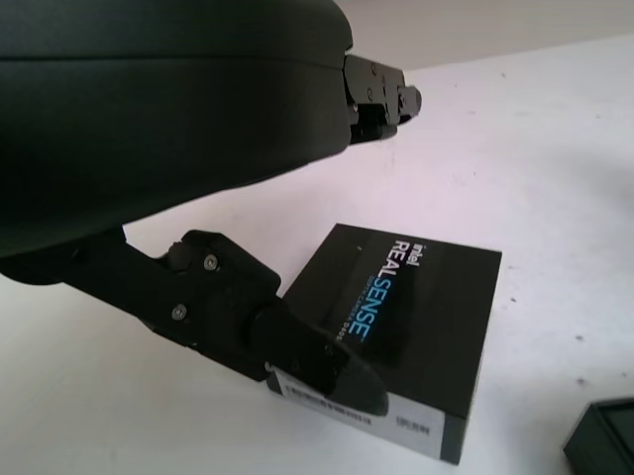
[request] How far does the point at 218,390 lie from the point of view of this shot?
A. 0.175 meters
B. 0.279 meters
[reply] A
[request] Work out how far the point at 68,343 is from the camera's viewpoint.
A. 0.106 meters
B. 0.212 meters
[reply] B
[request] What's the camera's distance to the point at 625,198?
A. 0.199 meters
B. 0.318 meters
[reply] A
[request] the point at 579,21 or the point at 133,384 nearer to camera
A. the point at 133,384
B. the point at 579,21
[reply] A
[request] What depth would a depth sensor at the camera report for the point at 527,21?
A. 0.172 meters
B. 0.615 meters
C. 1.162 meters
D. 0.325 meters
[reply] D
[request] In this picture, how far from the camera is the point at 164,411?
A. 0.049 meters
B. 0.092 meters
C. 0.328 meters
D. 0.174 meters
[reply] D
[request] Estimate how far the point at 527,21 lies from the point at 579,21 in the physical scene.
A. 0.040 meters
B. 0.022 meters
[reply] A
